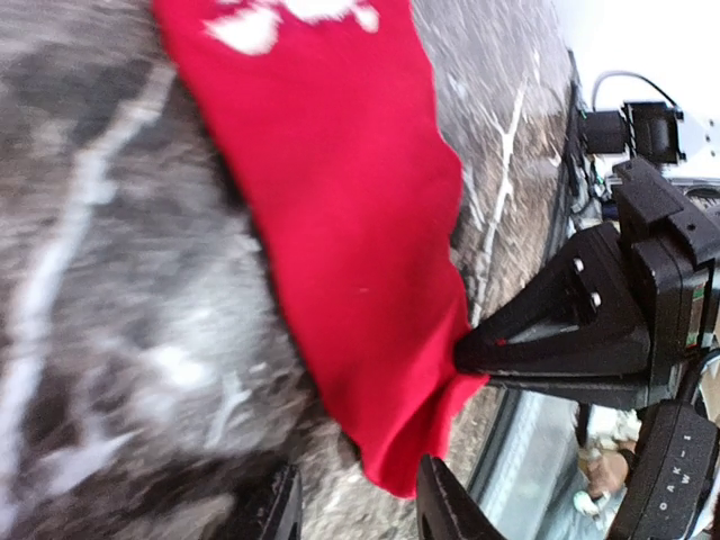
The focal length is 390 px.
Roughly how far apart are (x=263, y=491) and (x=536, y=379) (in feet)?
0.365

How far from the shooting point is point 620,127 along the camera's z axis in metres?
0.369

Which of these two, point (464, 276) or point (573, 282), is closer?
point (573, 282)

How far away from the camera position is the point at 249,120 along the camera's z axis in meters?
0.078

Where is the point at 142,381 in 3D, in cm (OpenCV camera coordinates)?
(-4.1, 2.2, 6.6)

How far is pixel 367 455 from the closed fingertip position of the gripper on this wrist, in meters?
0.028

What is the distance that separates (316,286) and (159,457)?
56 mm

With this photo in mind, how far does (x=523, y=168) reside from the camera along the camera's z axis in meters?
0.239

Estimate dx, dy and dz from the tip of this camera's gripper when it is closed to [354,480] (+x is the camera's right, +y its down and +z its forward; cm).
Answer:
(-0.1, 1.9, 2.8)

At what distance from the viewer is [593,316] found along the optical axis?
4.96 inches

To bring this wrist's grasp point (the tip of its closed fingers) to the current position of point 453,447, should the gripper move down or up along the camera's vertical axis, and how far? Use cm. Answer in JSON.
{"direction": "down", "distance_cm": 3.8}

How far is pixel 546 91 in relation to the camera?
30.7 cm

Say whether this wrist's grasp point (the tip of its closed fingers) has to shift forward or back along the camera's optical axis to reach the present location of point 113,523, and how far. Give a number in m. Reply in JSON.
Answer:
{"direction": "back", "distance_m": 0.032}

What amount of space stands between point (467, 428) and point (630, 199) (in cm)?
14.1

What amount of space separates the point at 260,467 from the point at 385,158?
93 mm

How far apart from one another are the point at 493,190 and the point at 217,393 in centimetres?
17.2

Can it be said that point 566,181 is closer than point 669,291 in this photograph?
No

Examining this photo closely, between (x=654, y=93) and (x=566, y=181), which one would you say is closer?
(x=566, y=181)

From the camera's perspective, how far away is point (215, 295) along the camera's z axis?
0.078 metres

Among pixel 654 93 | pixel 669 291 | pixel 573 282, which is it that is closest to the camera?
pixel 669 291

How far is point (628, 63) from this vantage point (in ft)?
1.551

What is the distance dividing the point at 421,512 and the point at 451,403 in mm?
65

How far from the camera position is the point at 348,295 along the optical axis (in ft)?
0.345

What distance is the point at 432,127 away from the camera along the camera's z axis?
130 mm

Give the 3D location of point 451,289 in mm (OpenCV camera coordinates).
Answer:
(38, 7, 142)

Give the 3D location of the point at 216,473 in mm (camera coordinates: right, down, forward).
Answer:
(-32, 47, 79)

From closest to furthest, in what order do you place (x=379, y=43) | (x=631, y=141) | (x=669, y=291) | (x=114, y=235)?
1. (x=114, y=235)
2. (x=669, y=291)
3. (x=379, y=43)
4. (x=631, y=141)
